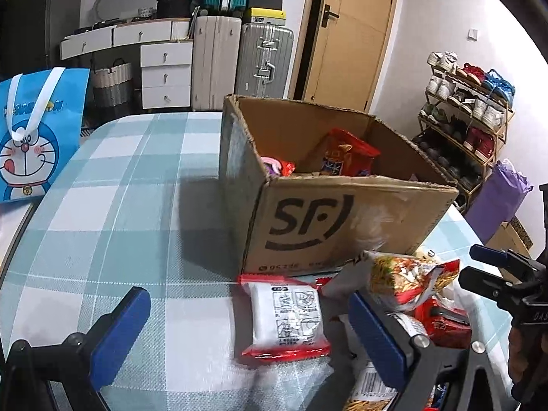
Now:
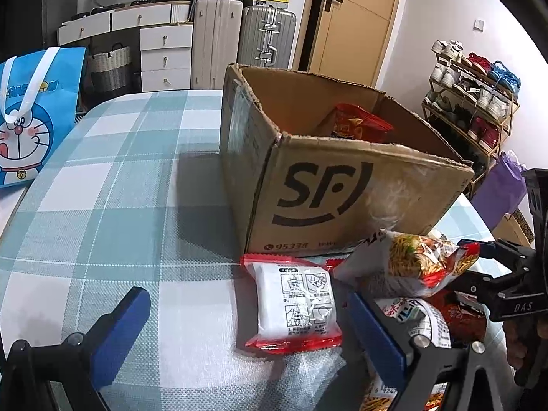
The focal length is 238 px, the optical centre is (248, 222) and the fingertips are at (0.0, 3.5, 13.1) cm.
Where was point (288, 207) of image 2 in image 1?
[279, 234]
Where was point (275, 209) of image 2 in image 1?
[267, 236]
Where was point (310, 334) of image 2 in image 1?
[299, 345]
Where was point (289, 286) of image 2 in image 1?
[281, 303]
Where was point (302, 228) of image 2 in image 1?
[292, 251]
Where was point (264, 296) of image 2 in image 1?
[258, 312]
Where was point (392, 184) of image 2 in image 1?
[374, 211]
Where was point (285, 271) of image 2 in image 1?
[277, 290]
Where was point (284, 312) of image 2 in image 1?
[275, 326]
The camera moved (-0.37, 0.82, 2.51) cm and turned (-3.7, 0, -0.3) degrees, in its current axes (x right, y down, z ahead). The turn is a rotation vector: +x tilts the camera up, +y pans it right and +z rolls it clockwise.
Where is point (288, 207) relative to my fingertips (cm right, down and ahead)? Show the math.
Match in image 1: (279, 234)
Lens distortion: small
Without the rotation = (279, 234) rotated by (3.7, 0, 0.3) degrees = (279, 219)
Parallax in y = 219 − 207 = 12 px
Pixels from centre = 219 − 222 = -3 px
Depth = (focal length × move down − pixels from centre × move ahead) ÷ parallax = (238 × 0.82 − (-3) × 2.51) ÷ 12 = (195.16 − (-7.53)) ÷ 12 = 202.69 ÷ 12 = 16.9 cm
Right of the camera = (x − centre x) × depth ÷ focal length = (288 − 248) × 16.9 ÷ 238 = 2.8 cm
Down from the camera = (y − centre y) × depth ÷ focal length = (207 − 222) × 16.9 ÷ 238 = -1.1 cm
Offset = (right, down, depth) − fingertips = (2.8, -1.1, 16.9) − (0.0, 3.5, 13.1) = (2.8, -4.6, 3.8) cm
Would closing now pinch that exact spot? no
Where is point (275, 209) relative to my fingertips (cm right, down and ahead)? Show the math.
Match in image 1: (267, 236)
Lens distortion: small
Without the rotation = (267, 236) rotated by (3.7, 0, 0.3) degrees = (267, 221)
Parallax in y = 221 − 209 = 12 px
Pixels from centre = 221 − 222 = -1 px
Depth = (focal length × move down − pixels from centre × move ahead) ÷ parallax = (238 × 0.82 − (-1) × 2.51) ÷ 12 = (195.16 − (-2.51)) ÷ 12 = 197.67 ÷ 12 = 16.5 cm
Right of the camera = (x − centre x) × depth ÷ focal length = (275 − 248) × 16.5 ÷ 238 = 1.9 cm
Down from the camera = (y − centre y) × depth ÷ focal length = (209 − 222) × 16.5 ÷ 238 = -0.9 cm
Offset = (right, down, depth) − fingertips = (1.9, -0.9, 16.5) − (0.0, 3.5, 13.1) = (1.9, -4.4, 3.4) cm
Would closing now pinch that exact spot? no
